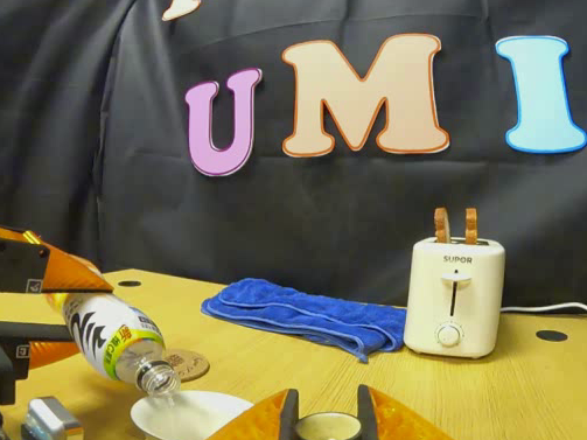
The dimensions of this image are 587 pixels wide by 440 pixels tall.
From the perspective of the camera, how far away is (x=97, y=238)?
1.247 metres

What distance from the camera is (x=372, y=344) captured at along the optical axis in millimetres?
470

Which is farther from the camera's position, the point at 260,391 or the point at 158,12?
the point at 158,12

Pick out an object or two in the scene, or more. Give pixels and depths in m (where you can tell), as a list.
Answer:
- coaster [191, 363]: 0.412 m
- folded blue towel [307, 316]: 0.556 m
- bottle [113, 339]
- toaster [453, 298]: 0.425 m
- counter [574, 419]: 0.233 m

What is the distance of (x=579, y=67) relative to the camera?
538mm

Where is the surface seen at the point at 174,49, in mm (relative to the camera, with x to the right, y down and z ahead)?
(-429, -670, 1137)

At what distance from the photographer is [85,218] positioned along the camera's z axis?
3.977ft

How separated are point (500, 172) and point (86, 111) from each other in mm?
1346

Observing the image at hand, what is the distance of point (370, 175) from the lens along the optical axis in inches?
31.26

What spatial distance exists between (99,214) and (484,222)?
125.0 cm

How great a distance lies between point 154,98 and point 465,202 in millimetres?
1027

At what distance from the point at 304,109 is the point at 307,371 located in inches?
26.86

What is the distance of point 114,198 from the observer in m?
1.219

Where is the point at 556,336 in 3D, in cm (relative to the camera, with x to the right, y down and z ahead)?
(42.2, 21.5, 47.0)

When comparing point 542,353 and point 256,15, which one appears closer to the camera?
point 542,353

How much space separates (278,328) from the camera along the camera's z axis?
1.801 ft

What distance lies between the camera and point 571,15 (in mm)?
535

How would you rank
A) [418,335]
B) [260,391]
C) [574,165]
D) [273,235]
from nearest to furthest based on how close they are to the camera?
1. [260,391]
2. [418,335]
3. [574,165]
4. [273,235]
